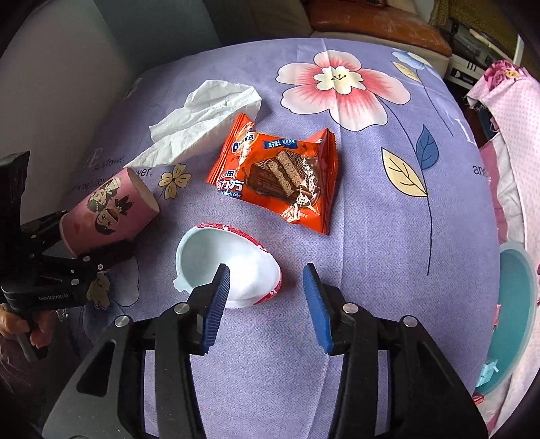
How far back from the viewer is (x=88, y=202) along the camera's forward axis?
0.424ft

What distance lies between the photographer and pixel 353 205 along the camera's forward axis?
147 millimetres

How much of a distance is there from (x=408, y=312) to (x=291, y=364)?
0.09m

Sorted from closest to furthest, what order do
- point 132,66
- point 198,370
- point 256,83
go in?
point 198,370, point 256,83, point 132,66

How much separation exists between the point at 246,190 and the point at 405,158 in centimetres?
14.2

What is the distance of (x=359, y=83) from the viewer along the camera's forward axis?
192 mm

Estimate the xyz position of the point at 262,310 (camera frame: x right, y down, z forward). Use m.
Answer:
(-0.003, 0.066, 0.136)

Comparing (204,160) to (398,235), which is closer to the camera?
(398,235)

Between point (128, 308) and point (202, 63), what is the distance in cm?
39.3

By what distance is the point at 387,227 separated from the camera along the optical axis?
0.14 metres

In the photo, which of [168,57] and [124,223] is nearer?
[124,223]

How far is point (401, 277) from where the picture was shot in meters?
0.12

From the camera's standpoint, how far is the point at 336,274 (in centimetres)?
13.4

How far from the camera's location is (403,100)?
0.17 m

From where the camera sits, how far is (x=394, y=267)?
0.12 meters

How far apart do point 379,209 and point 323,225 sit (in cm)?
4.8

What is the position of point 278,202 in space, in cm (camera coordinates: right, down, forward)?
(0.8, -1.0, 14.0)

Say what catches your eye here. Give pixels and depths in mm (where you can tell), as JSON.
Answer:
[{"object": "purple flowered cloth", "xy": [387, 236], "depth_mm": 133}, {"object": "grey cushion", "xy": [189, 26]}]
